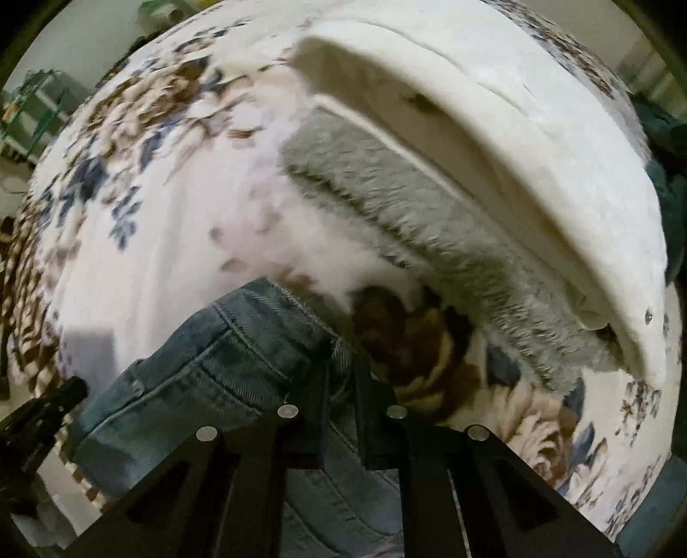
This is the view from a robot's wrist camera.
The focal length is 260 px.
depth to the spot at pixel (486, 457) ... 5 cm
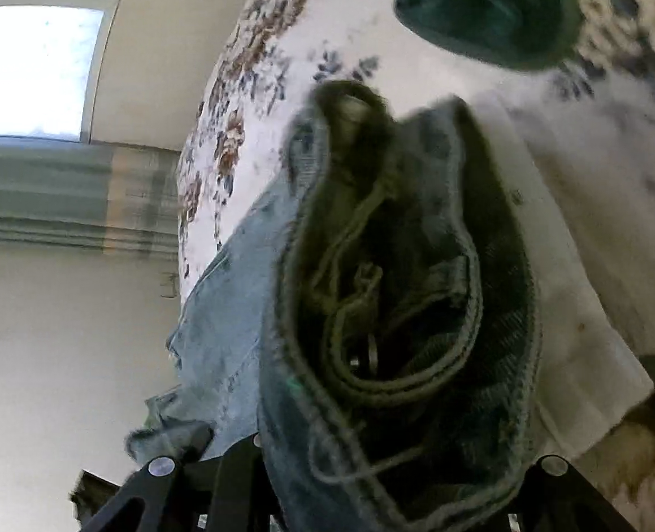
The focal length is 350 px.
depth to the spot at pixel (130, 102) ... 118 cm
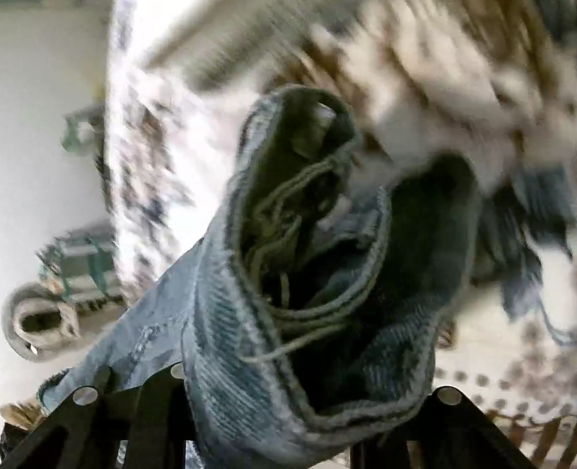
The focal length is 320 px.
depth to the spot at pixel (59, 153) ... 152 cm
